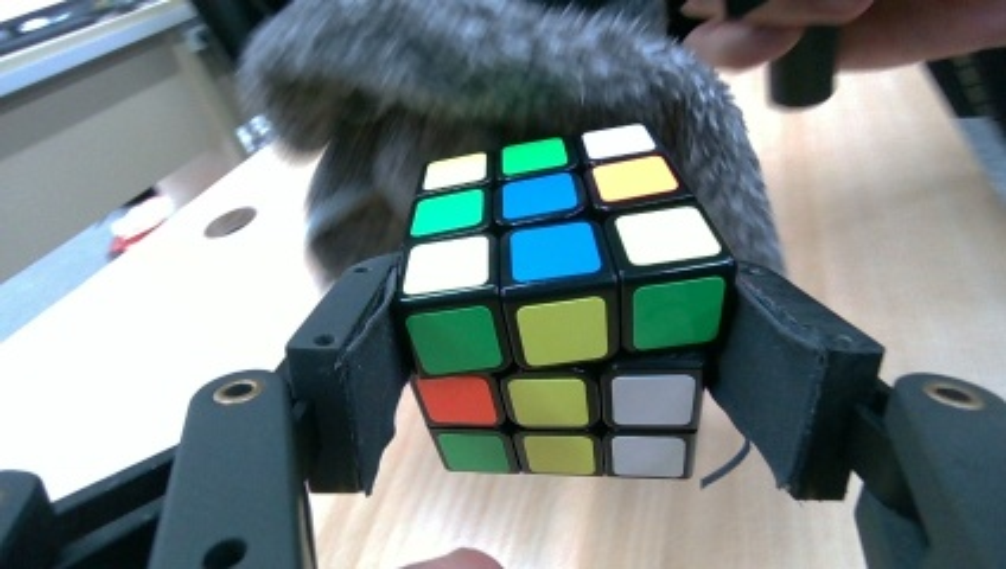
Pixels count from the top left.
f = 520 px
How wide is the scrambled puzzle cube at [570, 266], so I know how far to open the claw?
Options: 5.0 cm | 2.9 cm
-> 5.0 cm
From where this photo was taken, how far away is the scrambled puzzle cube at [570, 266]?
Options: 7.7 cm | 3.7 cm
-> 7.7 cm
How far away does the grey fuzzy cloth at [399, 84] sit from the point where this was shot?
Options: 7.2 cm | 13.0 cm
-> 13.0 cm
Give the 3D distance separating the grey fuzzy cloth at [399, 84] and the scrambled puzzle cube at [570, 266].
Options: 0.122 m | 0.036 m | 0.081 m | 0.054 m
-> 0.081 m
